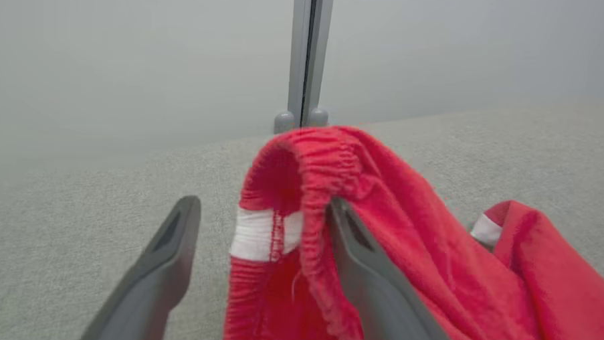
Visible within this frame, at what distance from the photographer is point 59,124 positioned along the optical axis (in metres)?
0.505

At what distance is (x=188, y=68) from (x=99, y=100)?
0.153 m

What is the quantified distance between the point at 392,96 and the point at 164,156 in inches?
20.30

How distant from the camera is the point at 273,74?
580mm

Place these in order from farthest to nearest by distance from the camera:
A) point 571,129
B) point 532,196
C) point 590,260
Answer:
point 571,129
point 532,196
point 590,260

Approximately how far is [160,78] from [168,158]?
281 millimetres

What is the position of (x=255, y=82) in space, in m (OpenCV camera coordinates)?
(-0.083, -0.153, 0.577)

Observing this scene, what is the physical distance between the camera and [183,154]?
1.009 feet

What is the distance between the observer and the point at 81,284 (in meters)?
0.178

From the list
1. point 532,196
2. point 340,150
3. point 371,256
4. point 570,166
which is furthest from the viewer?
point 570,166

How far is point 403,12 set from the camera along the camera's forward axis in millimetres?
590

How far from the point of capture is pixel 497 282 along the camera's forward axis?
0.552 feet

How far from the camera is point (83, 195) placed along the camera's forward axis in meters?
0.245

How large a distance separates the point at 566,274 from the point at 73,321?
0.262 meters

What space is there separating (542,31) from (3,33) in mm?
949

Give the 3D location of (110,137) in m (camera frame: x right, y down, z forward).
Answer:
(-0.334, -0.057, 0.545)

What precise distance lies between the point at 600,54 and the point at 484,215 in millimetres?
846

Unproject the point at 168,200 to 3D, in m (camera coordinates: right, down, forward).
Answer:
(-0.103, 0.024, 0.243)

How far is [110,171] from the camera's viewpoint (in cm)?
27.6

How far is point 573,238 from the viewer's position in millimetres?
243

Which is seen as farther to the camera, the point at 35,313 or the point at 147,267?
the point at 35,313

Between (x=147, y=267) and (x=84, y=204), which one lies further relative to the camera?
(x=84, y=204)
